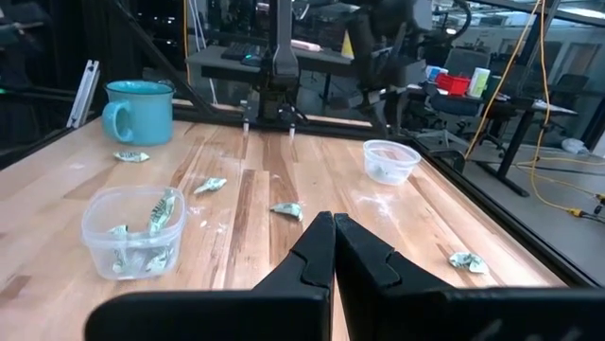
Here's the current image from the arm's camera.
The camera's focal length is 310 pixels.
Told to pick the object farther left in the photo, which should the robot choose: the pale green sachet at (290, 208) or the teal handled cup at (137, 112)?
Answer: The teal handled cup.
If you crop this photo a little at a time from the bottom edge, which of the teal handled cup or the pale green sachet at (290, 208) gets cut off first?
Answer: The pale green sachet.
If this photo were rotated 90 degrees counterclockwise, would the teal handled cup be above or below the pale green sachet at (290, 208)?
Answer: Below.
Sorting the teal handled cup and the pale green sachet at (290, 208) by pixel row counted from the top, largest first, which ends up first in the list: the pale green sachet at (290, 208) or the teal handled cup?
Answer: The pale green sachet.
